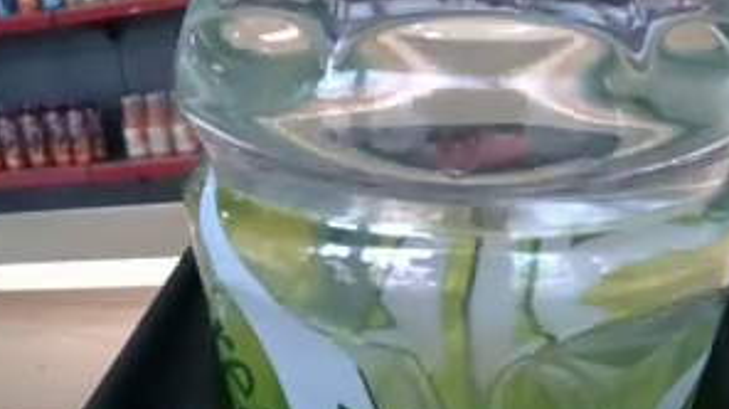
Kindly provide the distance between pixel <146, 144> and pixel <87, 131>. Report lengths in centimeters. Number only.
16
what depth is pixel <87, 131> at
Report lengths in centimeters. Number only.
210
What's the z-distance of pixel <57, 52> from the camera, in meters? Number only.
2.24
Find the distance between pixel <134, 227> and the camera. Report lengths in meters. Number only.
0.59
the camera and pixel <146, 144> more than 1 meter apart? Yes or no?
yes
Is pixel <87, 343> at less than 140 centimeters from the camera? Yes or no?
yes
